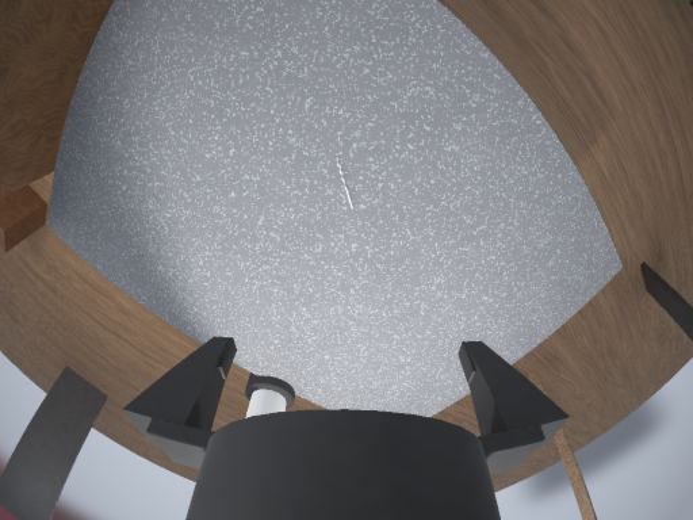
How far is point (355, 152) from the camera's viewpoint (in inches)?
11.72

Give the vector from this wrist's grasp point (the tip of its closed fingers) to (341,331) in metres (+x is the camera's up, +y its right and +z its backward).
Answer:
(-0.065, -0.007, -0.305)

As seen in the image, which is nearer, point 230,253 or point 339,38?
point 339,38

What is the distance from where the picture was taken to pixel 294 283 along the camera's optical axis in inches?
15.02

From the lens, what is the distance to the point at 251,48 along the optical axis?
0.241 m

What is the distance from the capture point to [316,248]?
0.355 metres

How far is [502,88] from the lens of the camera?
0.254 metres

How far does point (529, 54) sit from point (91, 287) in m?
2.359

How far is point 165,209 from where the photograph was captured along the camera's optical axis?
0.330 metres

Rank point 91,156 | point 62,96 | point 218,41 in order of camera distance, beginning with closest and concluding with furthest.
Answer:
point 218,41 → point 91,156 → point 62,96

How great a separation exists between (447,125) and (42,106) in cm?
63.3

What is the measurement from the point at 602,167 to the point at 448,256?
1.206m

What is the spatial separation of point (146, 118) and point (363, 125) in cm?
24.9

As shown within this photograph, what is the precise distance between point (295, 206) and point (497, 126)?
0.239 m

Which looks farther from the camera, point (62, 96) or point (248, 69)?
point (62, 96)

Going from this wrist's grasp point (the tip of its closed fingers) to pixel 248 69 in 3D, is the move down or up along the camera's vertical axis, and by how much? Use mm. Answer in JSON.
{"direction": "up", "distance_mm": 226}

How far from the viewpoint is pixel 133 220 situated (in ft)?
1.104

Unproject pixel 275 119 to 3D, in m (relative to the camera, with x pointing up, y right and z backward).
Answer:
(0.142, -0.072, -0.280)

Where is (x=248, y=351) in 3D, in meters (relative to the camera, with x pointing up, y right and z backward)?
(-0.145, -0.156, -0.451)

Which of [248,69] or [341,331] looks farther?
[341,331]

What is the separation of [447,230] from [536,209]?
0.401 ft

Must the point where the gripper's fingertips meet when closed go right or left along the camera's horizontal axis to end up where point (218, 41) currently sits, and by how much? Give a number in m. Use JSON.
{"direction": "left", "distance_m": 0.131}

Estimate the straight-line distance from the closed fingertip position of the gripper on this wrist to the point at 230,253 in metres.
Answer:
0.287

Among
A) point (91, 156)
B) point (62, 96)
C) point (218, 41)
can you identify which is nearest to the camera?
point (218, 41)

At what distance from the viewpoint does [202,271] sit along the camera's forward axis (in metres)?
0.375

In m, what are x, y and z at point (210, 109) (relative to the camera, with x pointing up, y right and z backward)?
(0.159, -0.144, -0.272)

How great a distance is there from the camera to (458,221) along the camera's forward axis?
334 millimetres
